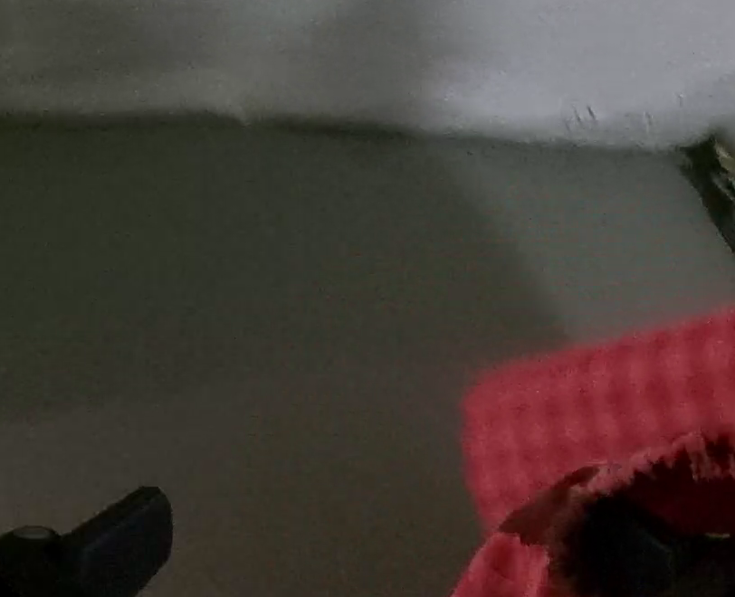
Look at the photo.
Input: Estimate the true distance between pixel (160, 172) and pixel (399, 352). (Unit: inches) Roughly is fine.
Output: That's roughly 8 inches.
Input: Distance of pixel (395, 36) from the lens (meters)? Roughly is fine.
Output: Looks like 0.45 meters.
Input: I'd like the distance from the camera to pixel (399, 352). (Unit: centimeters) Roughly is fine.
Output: Roughly 40 centimeters.
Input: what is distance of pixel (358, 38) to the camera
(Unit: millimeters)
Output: Roughly 453 millimeters.
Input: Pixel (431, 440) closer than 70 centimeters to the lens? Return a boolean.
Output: True
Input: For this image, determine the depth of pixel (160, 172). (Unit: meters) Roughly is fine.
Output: The camera is 0.44 meters from pixel (160, 172).
